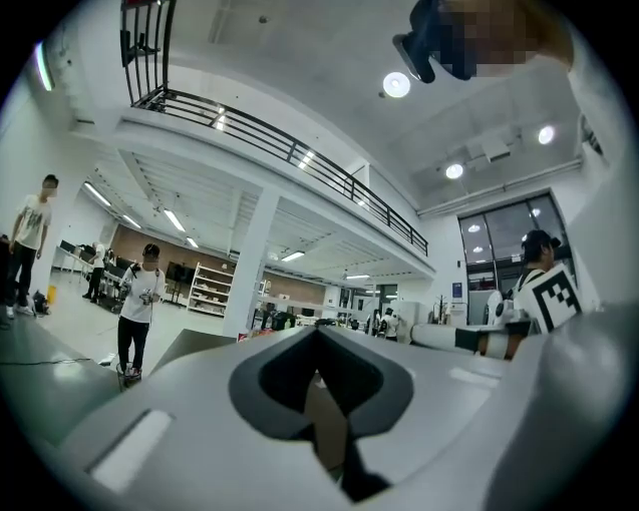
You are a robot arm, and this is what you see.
Operator: If I'm looking through this camera, how far away is point [237, 323]? Answer in metres.
Robot: 1.21 meters.
Operator: Find the real distance, not the image one, between point [215, 221] and point [317, 128]. Answer in metres.
Robot: 3.88 meters.
Operator: Say whether point [338, 272] sits closer to the lens than point [379, 239] does.
Robot: No.
Operator: State how much farther from the camera point [390, 305] is than point [215, 221]. Answer in metres.
Robot: 1.64 meters.
Operator: Roughly how far is point [303, 291] from point [390, 305] in the actual scene? Answer in metres.
Robot: 3.14 meters.
